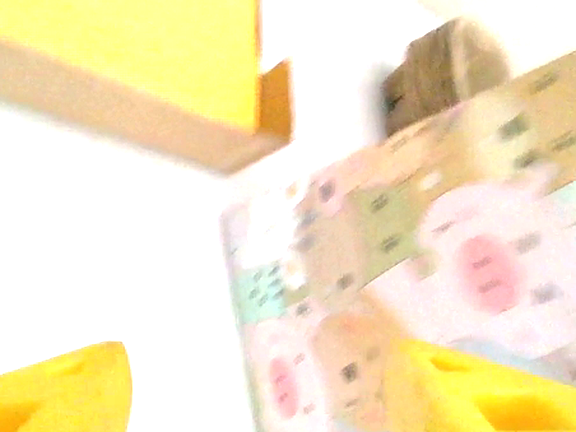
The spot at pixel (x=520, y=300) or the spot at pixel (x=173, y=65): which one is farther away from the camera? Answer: the spot at pixel (x=173, y=65)
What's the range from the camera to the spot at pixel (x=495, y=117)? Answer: 0.184 metres
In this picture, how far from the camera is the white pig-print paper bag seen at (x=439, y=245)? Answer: 0.198 metres
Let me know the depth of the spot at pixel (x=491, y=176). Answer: 0.185 metres
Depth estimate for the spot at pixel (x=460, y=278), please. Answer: 0.192 metres
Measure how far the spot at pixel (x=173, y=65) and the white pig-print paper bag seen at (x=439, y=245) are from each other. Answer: 0.175 metres
